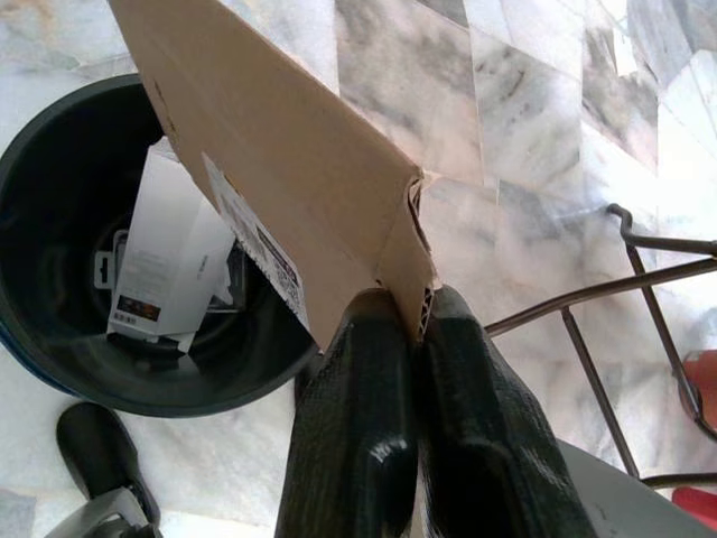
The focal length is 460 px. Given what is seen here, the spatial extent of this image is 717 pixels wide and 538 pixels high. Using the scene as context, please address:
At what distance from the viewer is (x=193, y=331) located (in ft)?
1.916

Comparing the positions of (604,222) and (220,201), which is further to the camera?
(604,222)

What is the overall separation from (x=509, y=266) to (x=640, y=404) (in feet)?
1.693

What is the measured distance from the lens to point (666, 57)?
1265 millimetres

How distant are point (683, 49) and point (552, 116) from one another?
2.162ft

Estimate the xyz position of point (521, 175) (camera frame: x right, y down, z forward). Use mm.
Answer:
(340, -199, 957)

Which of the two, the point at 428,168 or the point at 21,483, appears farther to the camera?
the point at 428,168

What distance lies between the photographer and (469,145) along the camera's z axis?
0.903 meters

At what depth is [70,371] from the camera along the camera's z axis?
34.6 centimetres

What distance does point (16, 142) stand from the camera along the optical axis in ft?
1.109

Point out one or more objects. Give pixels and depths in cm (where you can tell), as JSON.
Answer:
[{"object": "cardboard sheet", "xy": [280, 167]}, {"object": "white box", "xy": [163, 262], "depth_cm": 49.8}]

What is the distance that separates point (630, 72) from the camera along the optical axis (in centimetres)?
117.5

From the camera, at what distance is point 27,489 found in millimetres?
539

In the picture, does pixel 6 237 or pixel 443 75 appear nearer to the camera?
pixel 6 237

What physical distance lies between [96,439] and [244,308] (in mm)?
236

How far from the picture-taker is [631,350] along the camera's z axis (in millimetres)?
1074

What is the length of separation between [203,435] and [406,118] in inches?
24.84

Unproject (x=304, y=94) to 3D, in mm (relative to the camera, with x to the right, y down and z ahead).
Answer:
(-12, -38, 100)
